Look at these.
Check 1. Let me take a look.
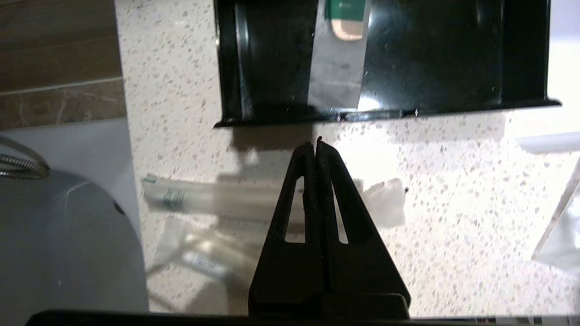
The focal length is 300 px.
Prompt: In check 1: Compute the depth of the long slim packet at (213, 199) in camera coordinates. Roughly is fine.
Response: approx. 243 mm

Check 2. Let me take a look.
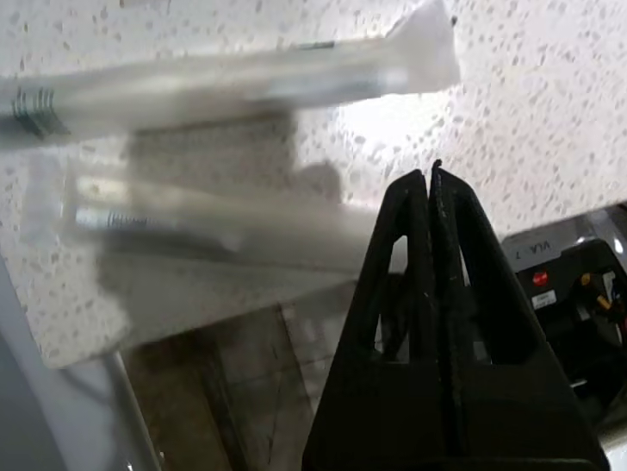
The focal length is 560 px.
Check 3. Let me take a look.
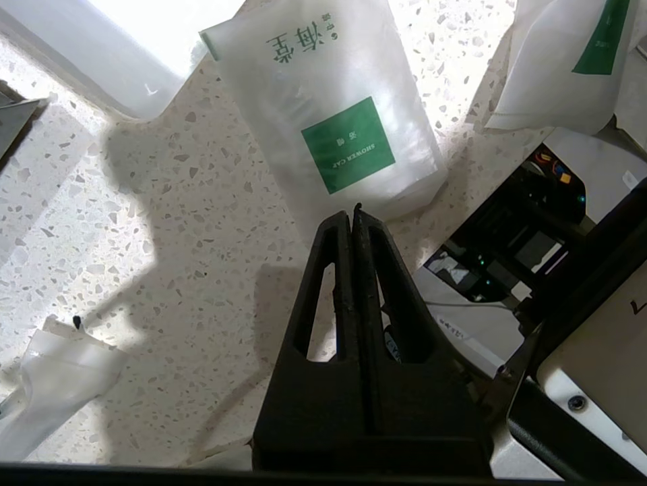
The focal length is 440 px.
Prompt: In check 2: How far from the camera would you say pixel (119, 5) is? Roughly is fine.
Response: approx. 262 mm

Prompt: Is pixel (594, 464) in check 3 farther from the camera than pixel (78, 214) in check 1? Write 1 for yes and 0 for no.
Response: 0

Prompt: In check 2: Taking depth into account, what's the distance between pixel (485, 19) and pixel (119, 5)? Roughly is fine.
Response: approx. 171 mm

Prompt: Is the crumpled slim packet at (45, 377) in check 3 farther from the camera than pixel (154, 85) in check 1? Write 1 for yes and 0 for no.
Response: 0

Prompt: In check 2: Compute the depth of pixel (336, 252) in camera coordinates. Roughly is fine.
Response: approx. 266 mm

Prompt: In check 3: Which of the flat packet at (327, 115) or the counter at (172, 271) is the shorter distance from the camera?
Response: the flat packet

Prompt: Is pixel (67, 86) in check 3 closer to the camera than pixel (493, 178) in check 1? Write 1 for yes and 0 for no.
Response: 1

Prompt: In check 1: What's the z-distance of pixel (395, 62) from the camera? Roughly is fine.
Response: approx. 224 mm

